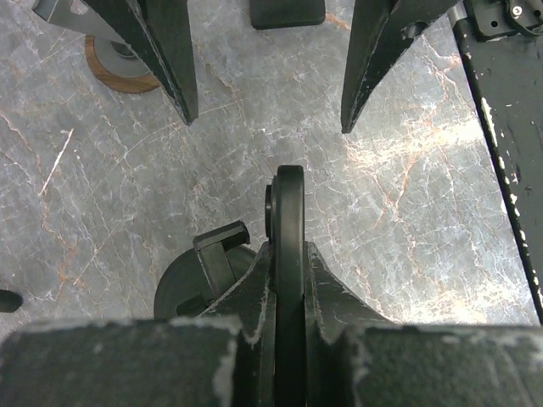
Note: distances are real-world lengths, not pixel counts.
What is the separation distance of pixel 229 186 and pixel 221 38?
0.141 m

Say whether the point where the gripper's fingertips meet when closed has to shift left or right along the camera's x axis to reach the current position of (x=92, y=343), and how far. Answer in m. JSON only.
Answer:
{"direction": "left", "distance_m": 0.026}

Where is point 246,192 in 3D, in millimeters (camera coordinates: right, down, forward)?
(-22, -10, 336)

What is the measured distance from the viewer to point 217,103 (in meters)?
0.346

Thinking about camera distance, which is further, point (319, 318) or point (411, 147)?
point (411, 147)

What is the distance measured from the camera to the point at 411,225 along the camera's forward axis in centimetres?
31.8

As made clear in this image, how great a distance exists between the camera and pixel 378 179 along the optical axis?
32.5cm

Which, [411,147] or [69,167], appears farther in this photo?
[69,167]

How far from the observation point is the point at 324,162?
13.03 inches

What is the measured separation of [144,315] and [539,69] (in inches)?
16.62

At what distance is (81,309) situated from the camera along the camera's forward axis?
1.128 ft

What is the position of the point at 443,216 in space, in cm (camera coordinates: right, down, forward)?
(15.3, 1.2, 31.6)

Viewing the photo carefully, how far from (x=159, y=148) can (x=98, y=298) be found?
147 mm

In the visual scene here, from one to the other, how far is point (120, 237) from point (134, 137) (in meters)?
0.093

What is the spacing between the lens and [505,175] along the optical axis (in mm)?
313

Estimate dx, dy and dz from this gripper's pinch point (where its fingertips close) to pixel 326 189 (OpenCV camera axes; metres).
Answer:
(0.040, -0.032, 0.180)

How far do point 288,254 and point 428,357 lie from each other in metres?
0.065

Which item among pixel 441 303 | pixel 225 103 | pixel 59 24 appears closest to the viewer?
pixel 59 24

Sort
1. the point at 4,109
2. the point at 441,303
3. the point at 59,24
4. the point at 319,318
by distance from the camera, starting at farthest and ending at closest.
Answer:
1. the point at 4,109
2. the point at 441,303
3. the point at 59,24
4. the point at 319,318

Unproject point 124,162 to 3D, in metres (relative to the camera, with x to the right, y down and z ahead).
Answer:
(-0.136, -0.038, 0.351)

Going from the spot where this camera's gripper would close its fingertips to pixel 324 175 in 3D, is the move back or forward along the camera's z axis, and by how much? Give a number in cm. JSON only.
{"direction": "forward", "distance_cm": 18.1}

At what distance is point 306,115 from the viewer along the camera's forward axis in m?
0.336

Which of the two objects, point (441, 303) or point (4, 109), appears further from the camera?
point (4, 109)

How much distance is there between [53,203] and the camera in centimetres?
35.5

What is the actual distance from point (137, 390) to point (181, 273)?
30.5cm

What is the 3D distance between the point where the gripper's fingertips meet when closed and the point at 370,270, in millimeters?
191

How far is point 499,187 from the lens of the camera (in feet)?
1.025
